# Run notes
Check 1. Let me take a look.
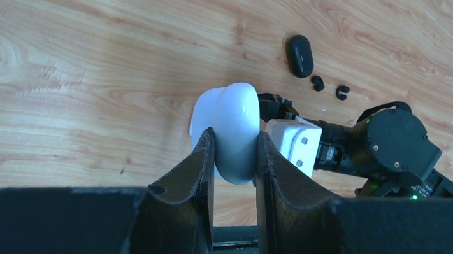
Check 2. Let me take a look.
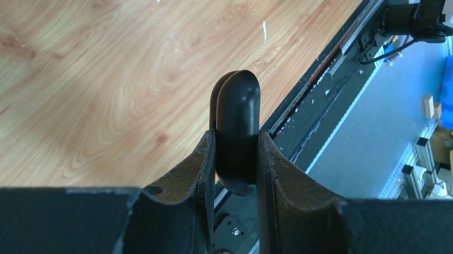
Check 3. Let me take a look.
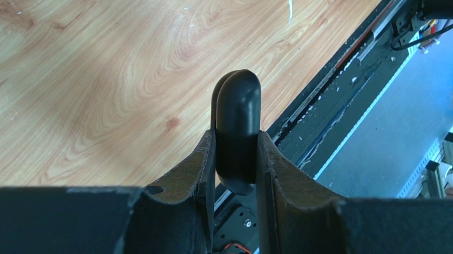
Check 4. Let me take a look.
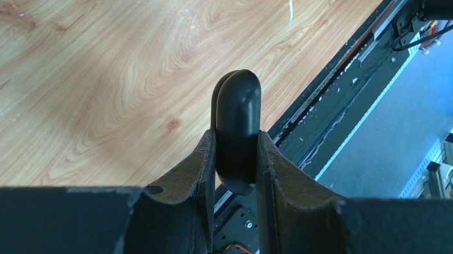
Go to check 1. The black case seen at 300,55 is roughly 4cm across.
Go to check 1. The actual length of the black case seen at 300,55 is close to 7cm.
